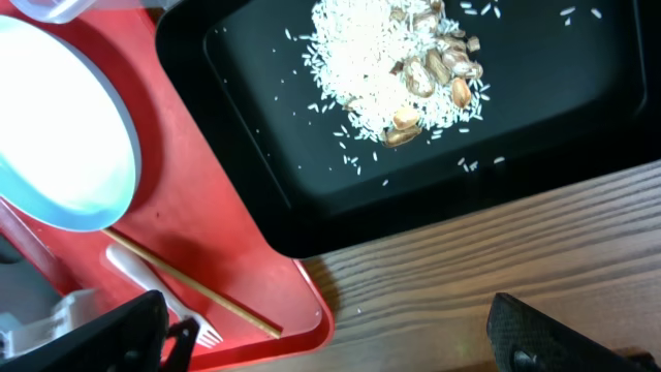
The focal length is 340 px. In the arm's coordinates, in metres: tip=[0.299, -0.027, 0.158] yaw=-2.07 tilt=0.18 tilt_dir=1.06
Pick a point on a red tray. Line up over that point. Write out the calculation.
Red tray: pixel (187, 220)
Where the gripper would land: (368, 140)
Gap right in the picture ≈ -0.163 m
Gap up in the picture ≈ -0.087 m
Picture right, in the arm's axes = (cos(yaw), sin(yaw)) = (cos(-2.07), sin(-2.07)) = (-0.479, -0.878)
Picture up, in the arm's axes = (-sin(yaw), cos(yaw)) = (0.878, -0.479)
Move = gap right · picture right + gap up · picture up = -0.163 · (-0.479, -0.878) + (-0.087) · (0.878, -0.479) = (0.002, 0.185) m
Goal = tip + move = (0.299, -0.027) + (0.002, 0.185) = (0.301, 0.158) m
Distance to move = √(0.002² + 0.185²) = 0.185 m
Lined up before moving (within 0.02 m)? 0.185 ≥ 0.02, so no
